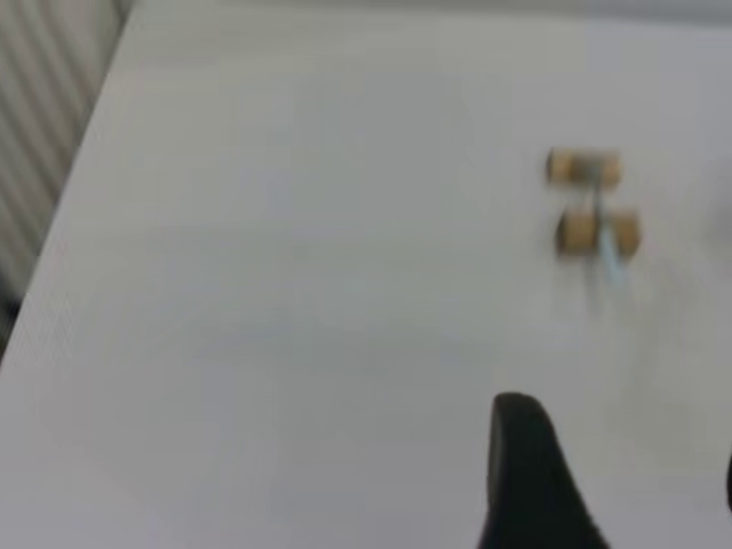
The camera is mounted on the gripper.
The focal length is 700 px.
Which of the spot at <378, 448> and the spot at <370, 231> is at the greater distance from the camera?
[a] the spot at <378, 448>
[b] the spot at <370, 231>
b
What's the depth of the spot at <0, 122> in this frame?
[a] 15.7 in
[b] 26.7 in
b
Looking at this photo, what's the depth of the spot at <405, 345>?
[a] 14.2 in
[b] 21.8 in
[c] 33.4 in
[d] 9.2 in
b
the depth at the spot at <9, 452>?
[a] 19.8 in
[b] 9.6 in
a
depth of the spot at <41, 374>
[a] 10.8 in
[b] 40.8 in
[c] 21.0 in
c
